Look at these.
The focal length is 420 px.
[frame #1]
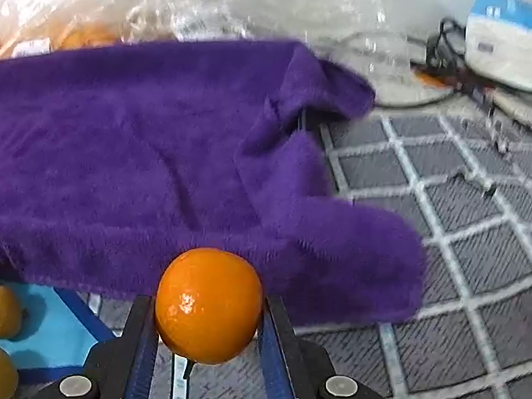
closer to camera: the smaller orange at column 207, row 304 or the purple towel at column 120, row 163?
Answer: Checking the smaller orange at column 207, row 304 against the purple towel at column 120, row 163, the one with less depth is the smaller orange.
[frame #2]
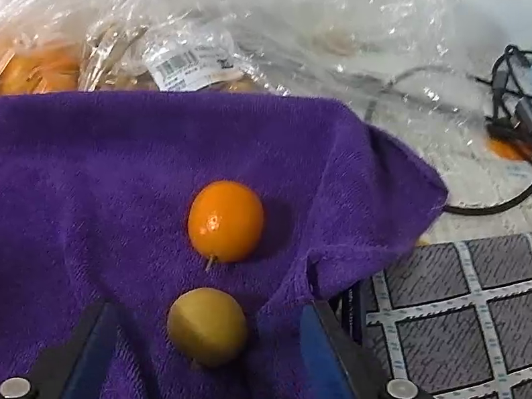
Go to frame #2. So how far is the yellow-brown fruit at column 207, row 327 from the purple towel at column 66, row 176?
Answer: The estimated distance from the purple towel at column 66, row 176 to the yellow-brown fruit at column 207, row 327 is 12.7cm.
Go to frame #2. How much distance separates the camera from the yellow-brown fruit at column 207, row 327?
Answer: Relative to the camera, the yellow-brown fruit at column 207, row 327 sits at a depth of 13.0cm.
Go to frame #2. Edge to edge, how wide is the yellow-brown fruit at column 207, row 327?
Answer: Edge to edge, the yellow-brown fruit at column 207, row 327 spans 2.8cm.
